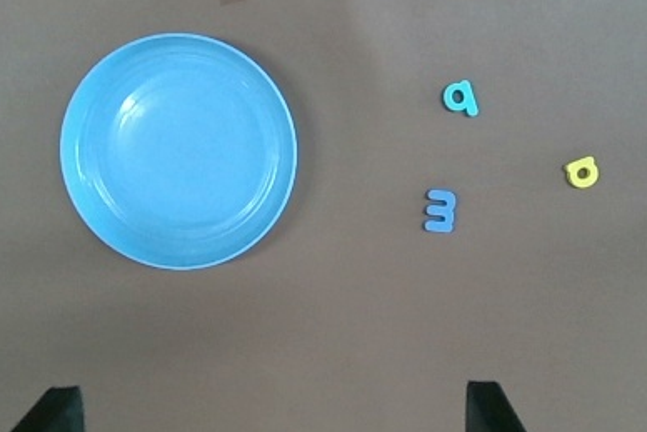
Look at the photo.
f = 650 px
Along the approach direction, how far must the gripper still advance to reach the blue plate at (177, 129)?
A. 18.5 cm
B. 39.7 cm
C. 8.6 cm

B

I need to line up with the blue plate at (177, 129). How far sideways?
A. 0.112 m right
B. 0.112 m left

B

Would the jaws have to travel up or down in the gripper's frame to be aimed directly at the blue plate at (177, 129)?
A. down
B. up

B

